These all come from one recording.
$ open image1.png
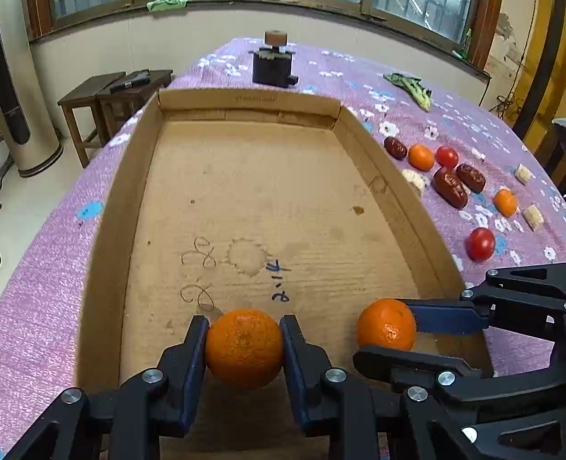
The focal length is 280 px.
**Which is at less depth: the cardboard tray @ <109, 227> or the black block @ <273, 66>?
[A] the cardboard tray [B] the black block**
A

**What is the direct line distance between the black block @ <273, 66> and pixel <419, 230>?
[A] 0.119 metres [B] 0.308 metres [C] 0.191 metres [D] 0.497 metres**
B

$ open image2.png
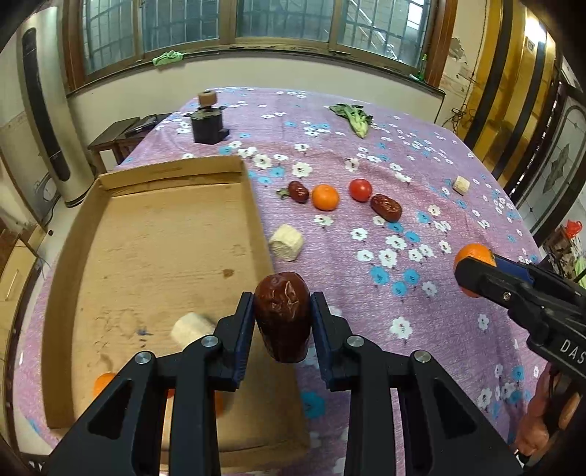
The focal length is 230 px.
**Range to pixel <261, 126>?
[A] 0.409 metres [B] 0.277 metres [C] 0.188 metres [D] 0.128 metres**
A

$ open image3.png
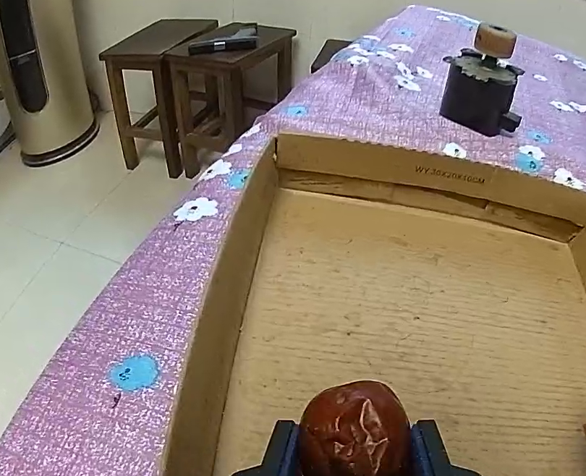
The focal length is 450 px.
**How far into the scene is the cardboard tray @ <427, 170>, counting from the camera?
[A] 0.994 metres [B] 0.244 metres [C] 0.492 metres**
B

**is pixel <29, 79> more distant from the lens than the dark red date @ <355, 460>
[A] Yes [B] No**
A

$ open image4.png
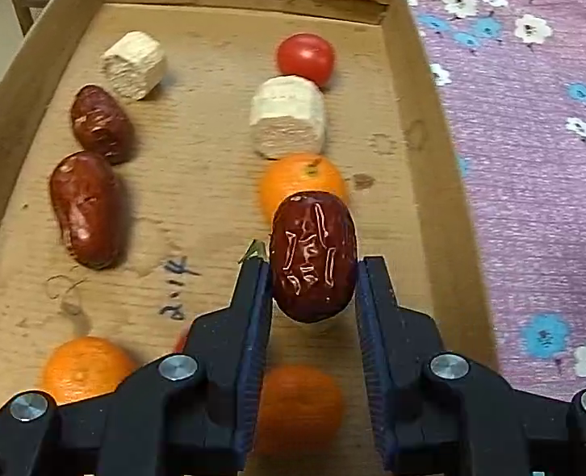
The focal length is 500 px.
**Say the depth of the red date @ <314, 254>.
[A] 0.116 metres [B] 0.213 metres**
A

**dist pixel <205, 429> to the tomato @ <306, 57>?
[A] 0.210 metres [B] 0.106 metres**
A

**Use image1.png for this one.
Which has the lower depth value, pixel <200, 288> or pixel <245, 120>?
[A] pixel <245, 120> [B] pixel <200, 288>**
B

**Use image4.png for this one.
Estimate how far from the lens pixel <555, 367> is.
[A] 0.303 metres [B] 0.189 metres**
B

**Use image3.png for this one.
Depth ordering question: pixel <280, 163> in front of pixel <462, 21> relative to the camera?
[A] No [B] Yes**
B

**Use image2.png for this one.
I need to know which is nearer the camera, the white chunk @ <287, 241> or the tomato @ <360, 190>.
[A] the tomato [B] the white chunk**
B

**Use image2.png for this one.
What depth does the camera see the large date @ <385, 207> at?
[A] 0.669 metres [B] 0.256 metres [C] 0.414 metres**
B

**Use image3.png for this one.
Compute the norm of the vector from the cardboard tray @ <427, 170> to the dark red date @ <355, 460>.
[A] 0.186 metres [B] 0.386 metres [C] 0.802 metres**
A

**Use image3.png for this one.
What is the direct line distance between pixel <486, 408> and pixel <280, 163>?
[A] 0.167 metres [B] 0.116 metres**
A

